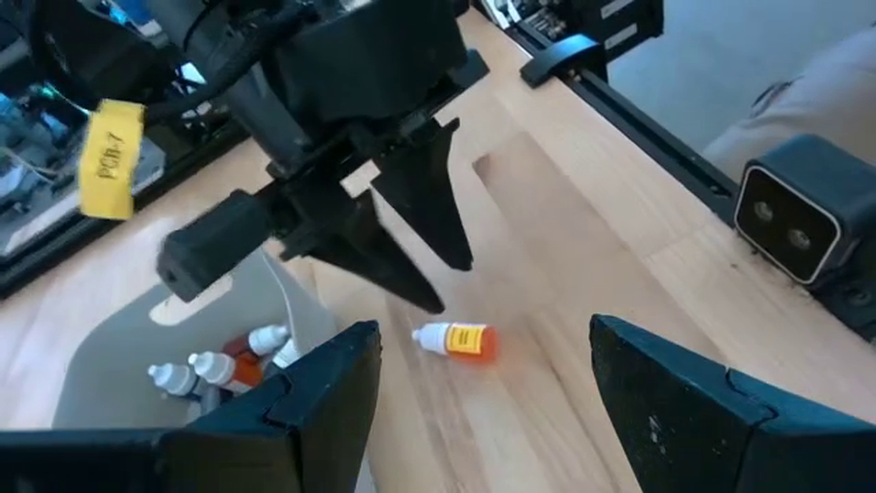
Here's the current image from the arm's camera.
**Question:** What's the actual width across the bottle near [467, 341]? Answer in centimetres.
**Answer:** Around 1.8 centimetres, I'd say.

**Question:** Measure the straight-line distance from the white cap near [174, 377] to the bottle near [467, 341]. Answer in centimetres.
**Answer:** I'd say 18.6 centimetres.

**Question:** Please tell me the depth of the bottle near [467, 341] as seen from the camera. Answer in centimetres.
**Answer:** It's about 22.8 centimetres away.

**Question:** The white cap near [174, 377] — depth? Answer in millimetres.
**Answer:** About 271 millimetres.

